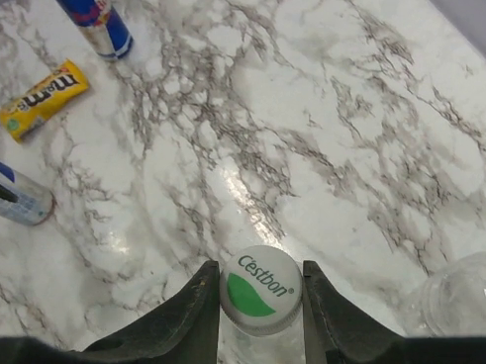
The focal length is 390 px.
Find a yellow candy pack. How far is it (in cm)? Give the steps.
Pixel: (43, 99)
Opposite edges: (5, 128), (82, 71)
Apparent span = √((82 - 5)² + (128 - 71)²) = 96 px
Physical span ≈ 12.0 cm
Distance from the camera = focal length × physical span / apparent span = 390 × 12.0 / 96 = 48.8 cm
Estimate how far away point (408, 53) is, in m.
0.486
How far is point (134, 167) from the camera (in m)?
0.478
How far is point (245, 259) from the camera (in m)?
0.140
